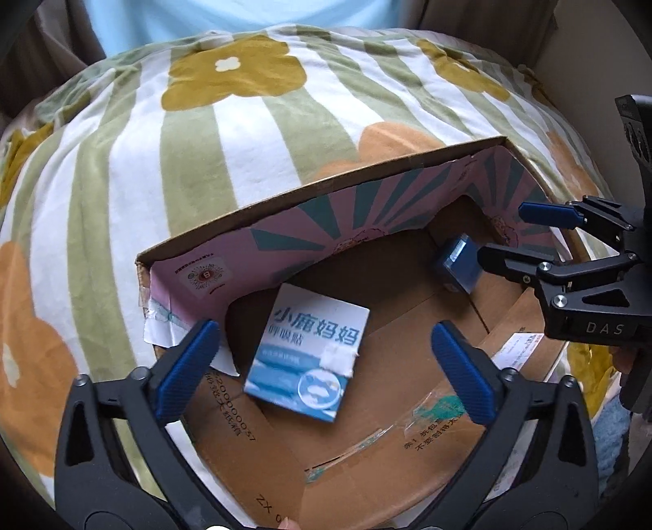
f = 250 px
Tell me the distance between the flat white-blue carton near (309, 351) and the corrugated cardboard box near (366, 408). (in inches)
2.9 in
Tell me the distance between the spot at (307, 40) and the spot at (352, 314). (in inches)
21.4 in
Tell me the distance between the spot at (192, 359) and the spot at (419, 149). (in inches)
12.3 in
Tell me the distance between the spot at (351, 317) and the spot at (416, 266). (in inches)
3.7 in
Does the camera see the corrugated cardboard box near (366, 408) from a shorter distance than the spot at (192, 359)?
nope
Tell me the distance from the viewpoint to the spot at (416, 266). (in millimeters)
224 mm
